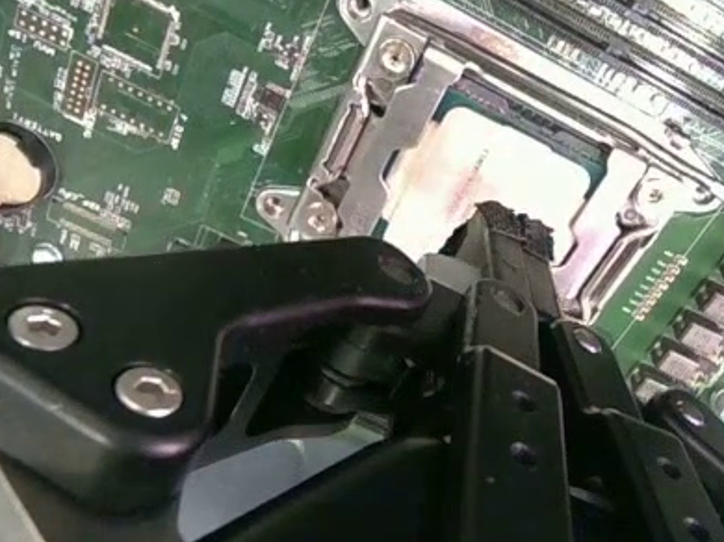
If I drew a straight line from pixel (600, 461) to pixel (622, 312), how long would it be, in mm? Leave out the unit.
108
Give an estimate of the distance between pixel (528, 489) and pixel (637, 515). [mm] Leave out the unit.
17
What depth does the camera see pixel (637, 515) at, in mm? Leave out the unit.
81
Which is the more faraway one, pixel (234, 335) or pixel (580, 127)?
pixel (580, 127)
